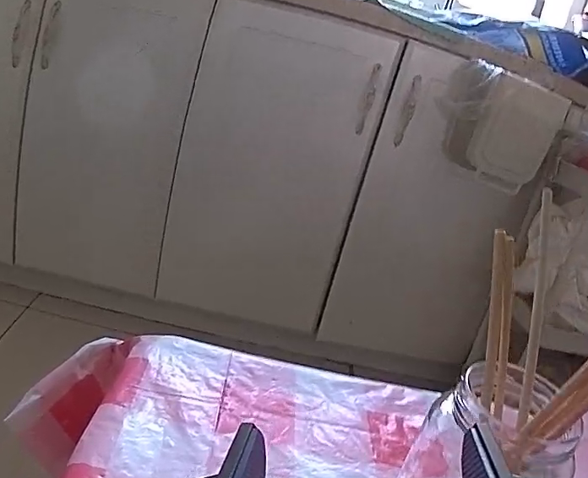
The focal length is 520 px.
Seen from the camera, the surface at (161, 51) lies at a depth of 95.2 centimetres.
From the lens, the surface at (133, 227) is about 108.1 centimetres away.
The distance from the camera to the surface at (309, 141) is 100.4 centimetres.
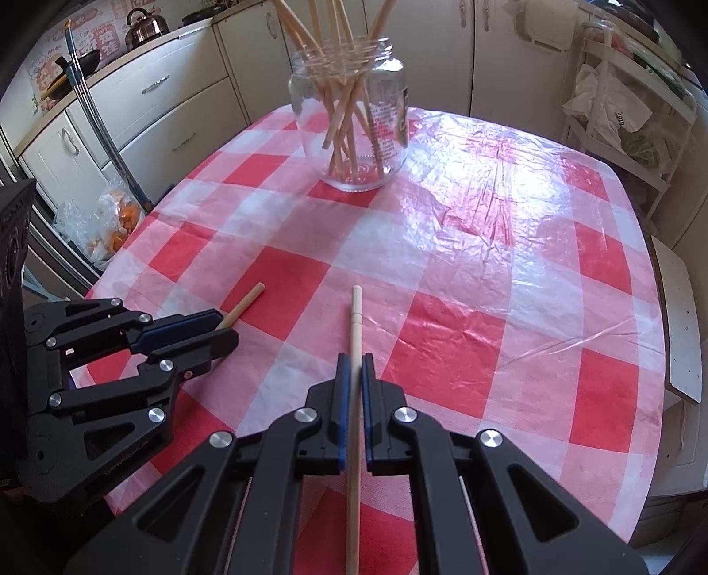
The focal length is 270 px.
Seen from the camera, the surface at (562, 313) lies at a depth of 13.0 centimetres.
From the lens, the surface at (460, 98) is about 71.2 centimetres away.
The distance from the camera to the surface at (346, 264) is 16.8 centimetres.
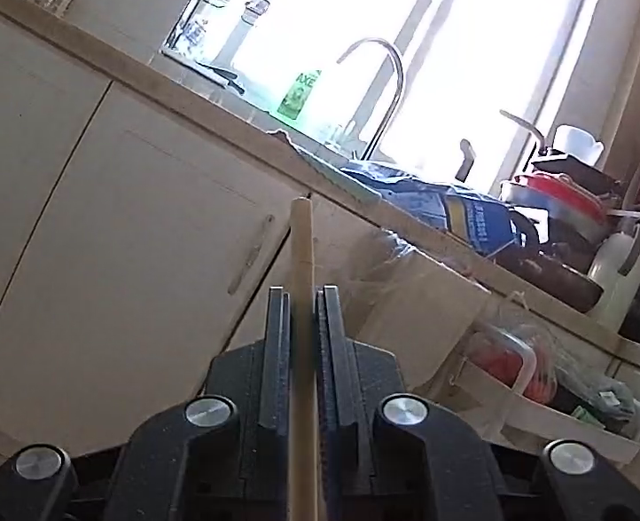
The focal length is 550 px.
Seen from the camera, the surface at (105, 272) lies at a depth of 83.6 centimetres.
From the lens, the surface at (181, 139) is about 82.7 centimetres away.
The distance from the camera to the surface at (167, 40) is 128.9 centimetres.
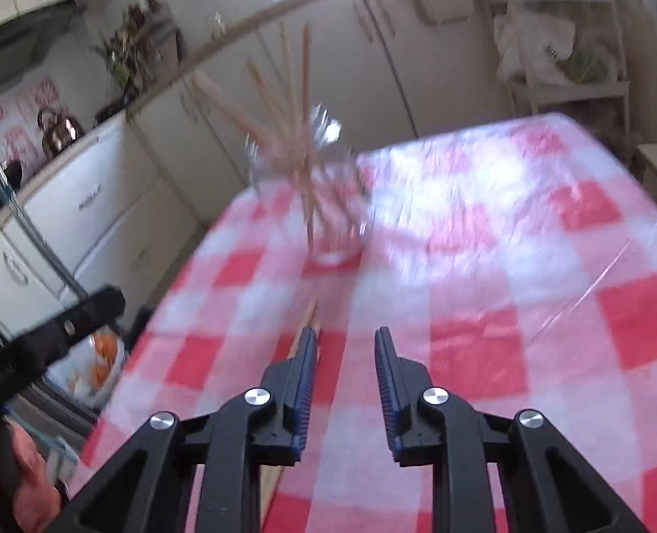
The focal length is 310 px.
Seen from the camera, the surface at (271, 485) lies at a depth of 14.3 centimetres.
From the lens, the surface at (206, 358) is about 24.3 centimetres away.
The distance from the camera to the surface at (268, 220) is 37.1 centimetres.
